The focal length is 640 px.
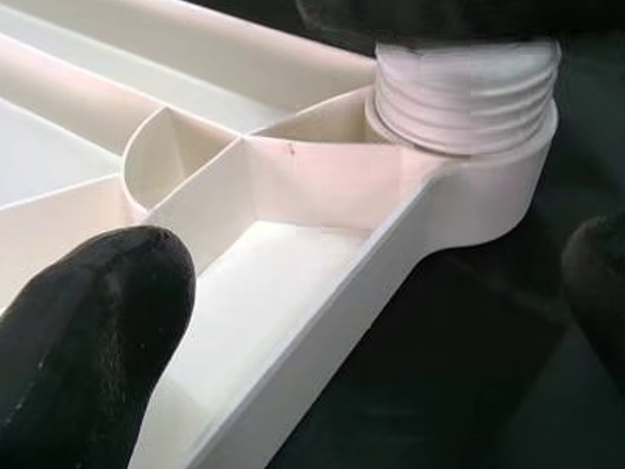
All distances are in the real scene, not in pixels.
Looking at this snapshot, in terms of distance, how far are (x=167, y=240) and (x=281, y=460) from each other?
82mm

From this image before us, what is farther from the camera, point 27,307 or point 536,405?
point 536,405

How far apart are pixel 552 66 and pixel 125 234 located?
0.123 metres

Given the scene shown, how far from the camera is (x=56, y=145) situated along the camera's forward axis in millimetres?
233

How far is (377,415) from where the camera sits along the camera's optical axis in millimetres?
158

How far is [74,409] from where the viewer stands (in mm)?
64

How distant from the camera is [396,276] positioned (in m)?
0.176

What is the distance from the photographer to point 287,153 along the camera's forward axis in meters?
0.183

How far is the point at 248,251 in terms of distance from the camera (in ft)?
0.638

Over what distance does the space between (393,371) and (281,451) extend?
0.035m

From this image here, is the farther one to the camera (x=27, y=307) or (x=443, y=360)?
(x=443, y=360)

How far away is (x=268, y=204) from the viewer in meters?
0.199

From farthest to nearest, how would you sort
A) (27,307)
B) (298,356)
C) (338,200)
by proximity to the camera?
(338,200), (298,356), (27,307)

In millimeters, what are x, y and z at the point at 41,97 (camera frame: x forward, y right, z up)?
(239, -103, 52)

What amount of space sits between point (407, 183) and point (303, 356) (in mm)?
62

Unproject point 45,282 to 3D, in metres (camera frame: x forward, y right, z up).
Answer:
(0.075, -0.032, -0.006)

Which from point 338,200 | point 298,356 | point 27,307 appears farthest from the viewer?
point 338,200

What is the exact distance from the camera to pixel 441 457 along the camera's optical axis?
14.9 centimetres

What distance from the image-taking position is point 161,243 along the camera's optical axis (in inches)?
3.51

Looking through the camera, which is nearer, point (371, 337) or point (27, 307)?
point (27, 307)

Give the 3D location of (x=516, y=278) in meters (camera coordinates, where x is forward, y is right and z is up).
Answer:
(0.184, 0.060, -0.013)

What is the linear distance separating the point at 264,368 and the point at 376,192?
0.074 meters

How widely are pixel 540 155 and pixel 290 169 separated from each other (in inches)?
2.83
